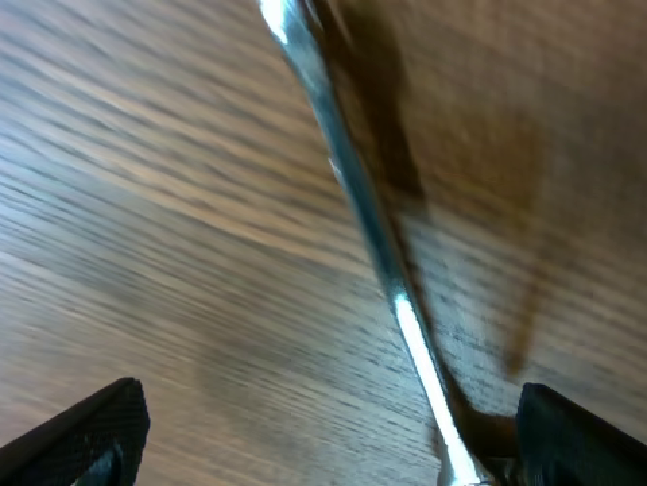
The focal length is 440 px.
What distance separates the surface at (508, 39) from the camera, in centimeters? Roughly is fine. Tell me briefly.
The surface at (508, 39) is at a depth of 7 centimeters.
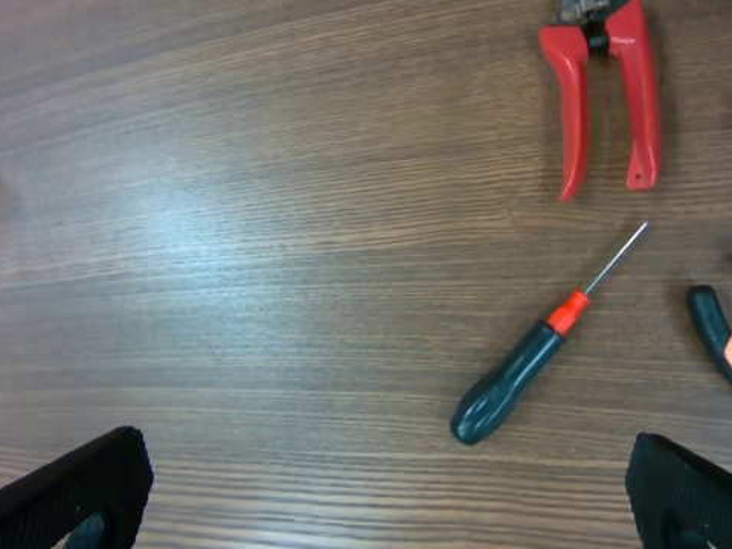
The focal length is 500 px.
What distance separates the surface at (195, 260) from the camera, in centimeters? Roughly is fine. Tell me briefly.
The surface at (195, 260) is at a depth of 33 centimeters.
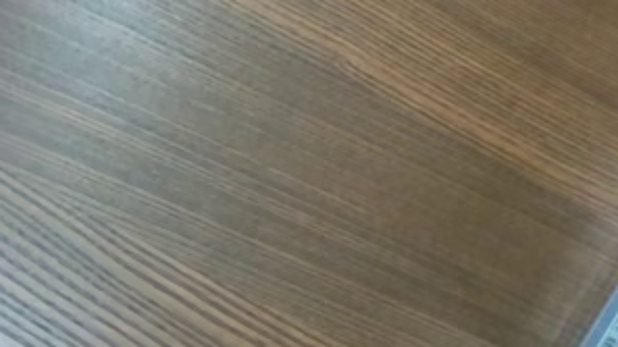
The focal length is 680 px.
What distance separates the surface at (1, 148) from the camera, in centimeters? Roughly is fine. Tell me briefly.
The surface at (1, 148) is at a depth of 34 centimeters.
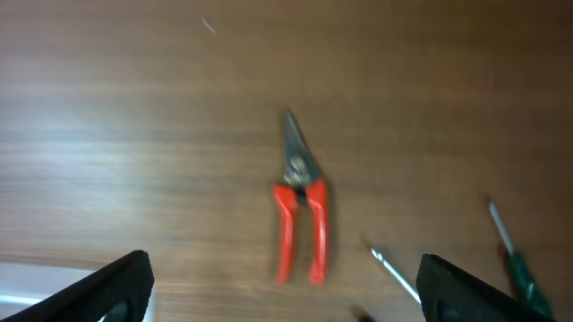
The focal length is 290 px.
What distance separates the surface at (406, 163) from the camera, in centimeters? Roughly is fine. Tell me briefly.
The surface at (406, 163) is at a depth of 30 centimeters.
